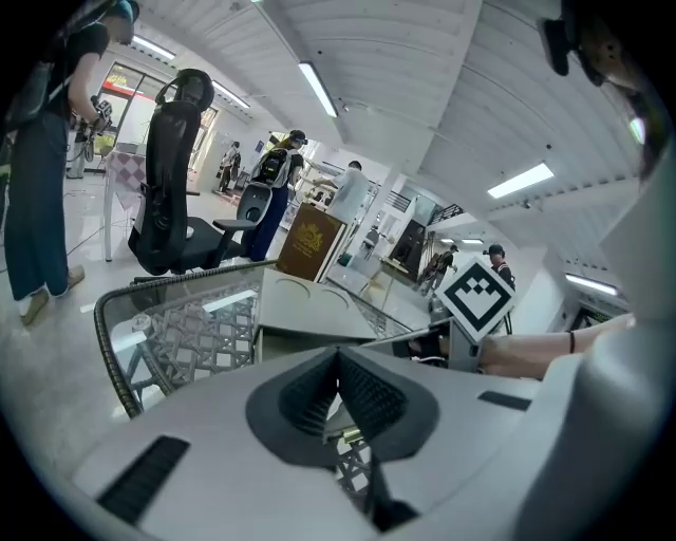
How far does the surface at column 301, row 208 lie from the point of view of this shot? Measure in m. 0.459
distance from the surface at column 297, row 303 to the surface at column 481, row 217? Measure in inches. 180.6
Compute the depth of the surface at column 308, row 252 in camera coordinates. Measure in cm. 46.4
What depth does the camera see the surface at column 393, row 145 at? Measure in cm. 267.9
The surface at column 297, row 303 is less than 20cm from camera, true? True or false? false
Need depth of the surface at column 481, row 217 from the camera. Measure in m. 2.916
